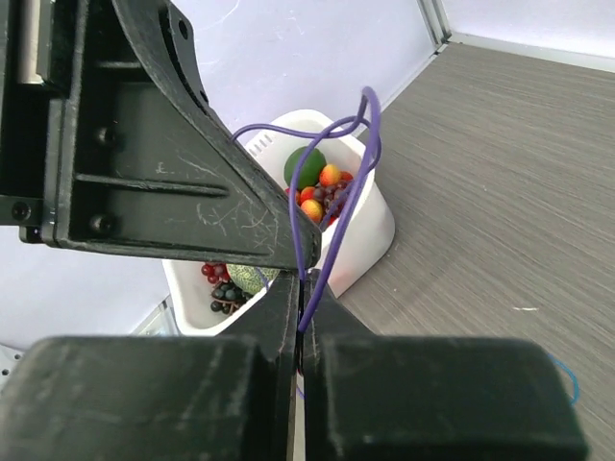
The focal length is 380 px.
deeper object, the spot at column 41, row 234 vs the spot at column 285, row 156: The spot at column 285, row 156.
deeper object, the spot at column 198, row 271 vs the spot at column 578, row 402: The spot at column 198, row 271.
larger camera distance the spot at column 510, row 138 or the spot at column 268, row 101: The spot at column 268, row 101.
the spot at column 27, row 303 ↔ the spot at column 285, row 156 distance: 52.2 cm.
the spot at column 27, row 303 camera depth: 65.4 cm.
